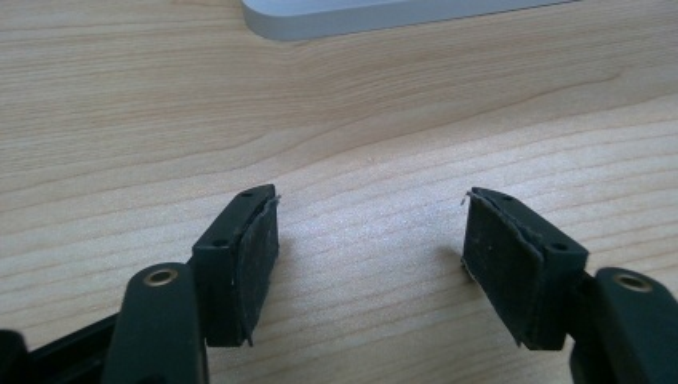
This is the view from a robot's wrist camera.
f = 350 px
please estimate depth for pixel [218, 285]
No need to be exact.
Answer:
67 mm.
Depth reading at pixel [189, 202]? No need to be exact.
Answer:
117 mm.
Please compute the straight-line distance between pixel [432, 328] and pixel [112, 50]. No need to be exact.
Answer:
173 mm.
Distance from camera to pixel [266, 261] minus distance to pixel [552, 268]: what is it? No need to be exact.
Answer:
22 mm.
how far away is pixel [266, 261] from pixel [552, 268]
No need to be exact.
Answer:
60 mm.
Pixel [112, 50] vs pixel [515, 226], which is nearer the lens?
Answer:
Pixel [515, 226].
Find the distance between pixel [432, 328] and the camera. No need to be exact.
Answer:
98 mm.
